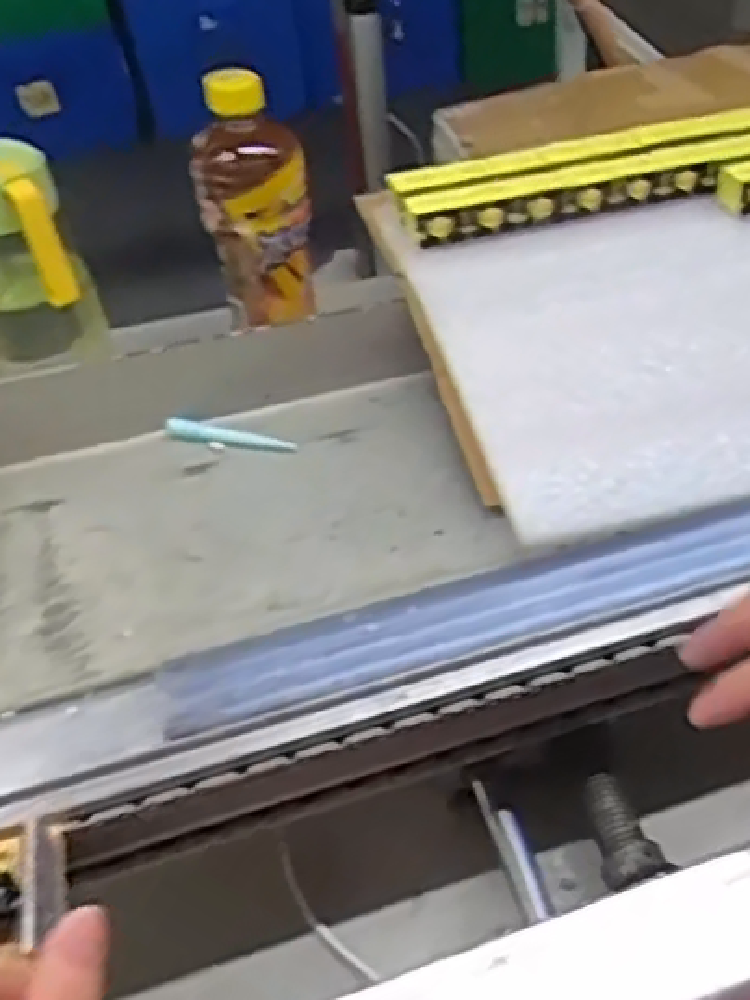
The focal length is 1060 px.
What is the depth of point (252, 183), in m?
0.658
